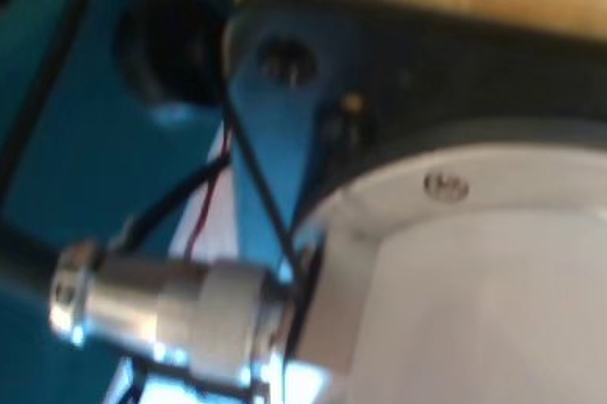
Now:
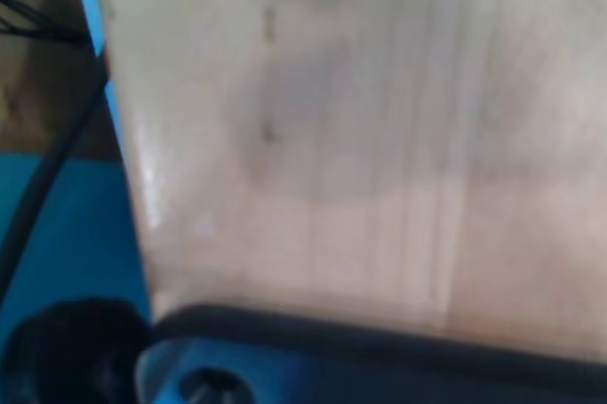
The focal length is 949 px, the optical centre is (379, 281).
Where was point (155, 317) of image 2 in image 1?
out of view
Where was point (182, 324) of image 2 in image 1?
out of view
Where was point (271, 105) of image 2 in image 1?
out of view
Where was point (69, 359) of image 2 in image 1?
[168, 31]
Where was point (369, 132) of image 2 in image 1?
out of view
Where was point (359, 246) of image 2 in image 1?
out of view
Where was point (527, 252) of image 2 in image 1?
out of view
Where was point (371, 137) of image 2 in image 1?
out of view
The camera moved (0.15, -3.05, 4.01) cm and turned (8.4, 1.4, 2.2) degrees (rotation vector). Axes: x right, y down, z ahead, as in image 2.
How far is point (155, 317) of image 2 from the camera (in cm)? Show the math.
Same point in image 1: out of view, so can't triangulate
Estimated depth ≈ 13.9 cm
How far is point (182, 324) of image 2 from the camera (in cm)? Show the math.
Same point in image 1: out of view, so can't triangulate
Estimated depth ≈ 13.6 cm
